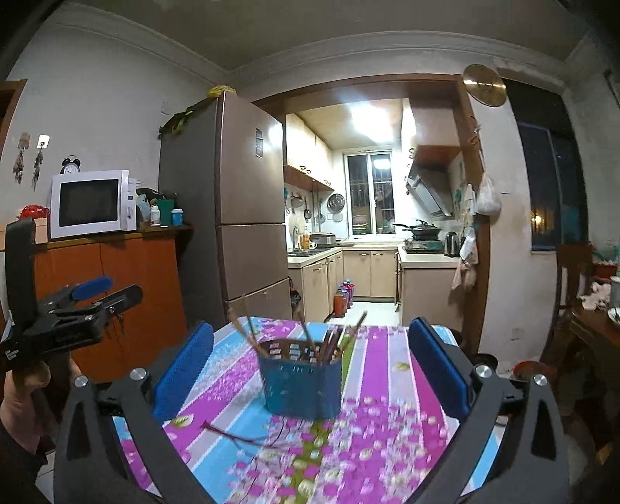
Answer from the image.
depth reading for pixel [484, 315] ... 1199 mm
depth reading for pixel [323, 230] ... 3739 mm
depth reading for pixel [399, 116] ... 2237 mm
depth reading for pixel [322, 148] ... 3055 mm
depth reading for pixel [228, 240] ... 1026 mm
